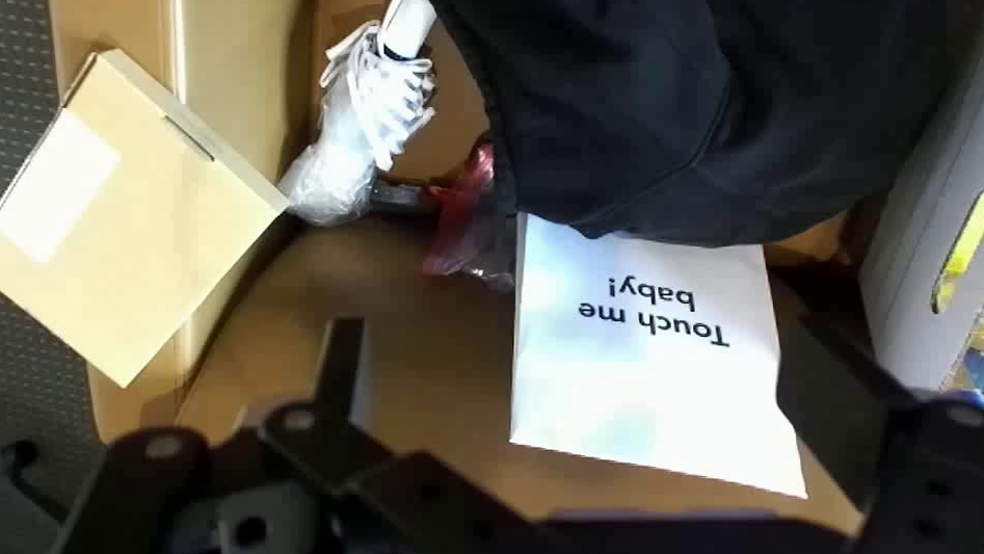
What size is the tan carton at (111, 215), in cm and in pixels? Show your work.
Physical size ≈ 16.0 cm
Edge pixels: (35, 150), (206, 296)
Size in the image = √((206 − 35)² + (296 − 150)²) = 225 px
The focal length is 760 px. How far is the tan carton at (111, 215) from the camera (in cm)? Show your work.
Depth = focal length × physical size / size in the image = 760 × 16.0 / 225 = 54.0 cm
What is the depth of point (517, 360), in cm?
61.0
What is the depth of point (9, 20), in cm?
126.9
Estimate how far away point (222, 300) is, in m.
0.68
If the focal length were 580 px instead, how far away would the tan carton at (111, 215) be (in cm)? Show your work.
Depth = focal length × physical size / size in the image = 580 × 16.0 / 225 = 41.2 cm
